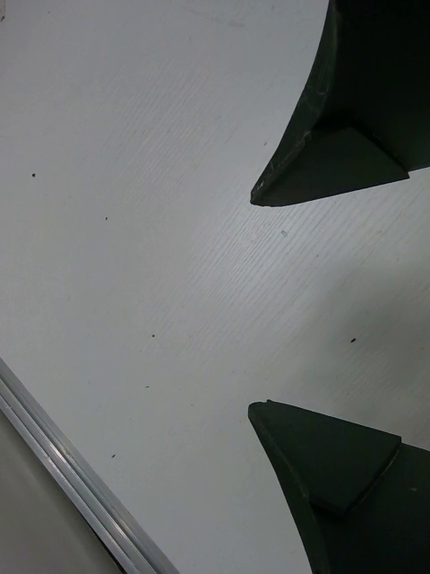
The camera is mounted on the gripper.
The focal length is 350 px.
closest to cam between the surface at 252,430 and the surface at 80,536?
surface at 252,430
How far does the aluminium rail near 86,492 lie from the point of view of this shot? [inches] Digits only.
12.8
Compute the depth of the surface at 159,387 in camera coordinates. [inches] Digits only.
11.4
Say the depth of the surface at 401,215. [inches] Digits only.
9.7
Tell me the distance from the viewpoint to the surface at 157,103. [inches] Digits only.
12.2
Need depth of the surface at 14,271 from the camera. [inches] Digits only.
13.5
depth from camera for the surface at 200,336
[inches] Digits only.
11.1
